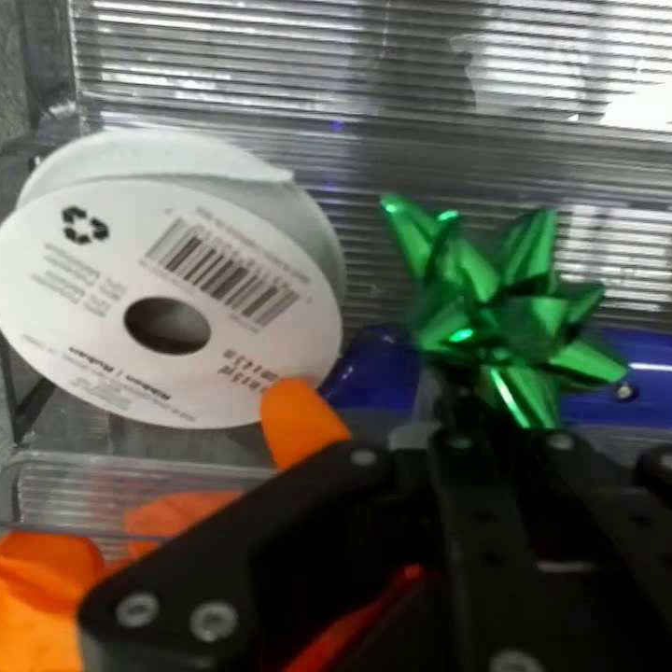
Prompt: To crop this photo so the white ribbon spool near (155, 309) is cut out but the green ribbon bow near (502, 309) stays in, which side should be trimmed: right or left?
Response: left

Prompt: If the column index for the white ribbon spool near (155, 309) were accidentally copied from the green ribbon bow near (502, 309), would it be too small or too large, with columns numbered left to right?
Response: too large

